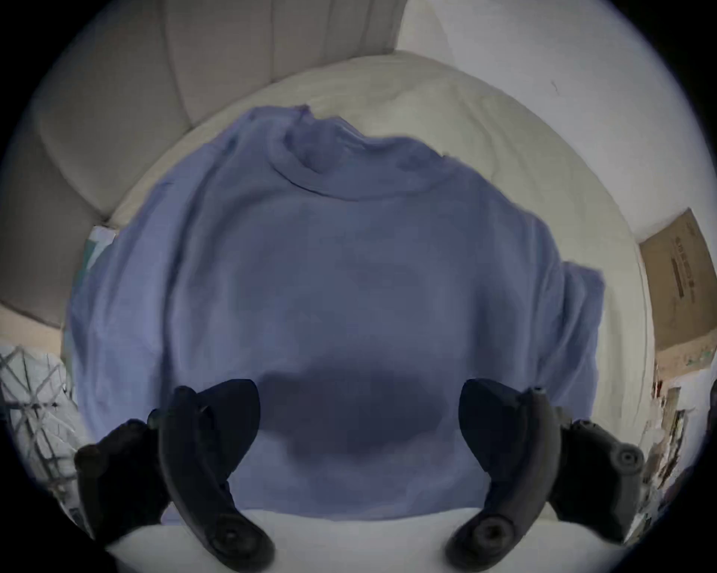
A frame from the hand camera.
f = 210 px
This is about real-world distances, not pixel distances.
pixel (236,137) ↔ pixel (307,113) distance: 3.0 inches
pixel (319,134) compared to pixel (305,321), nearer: pixel (305,321)
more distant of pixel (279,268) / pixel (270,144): pixel (270,144)
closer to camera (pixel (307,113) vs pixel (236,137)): pixel (236,137)
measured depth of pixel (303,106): 6.9 inches
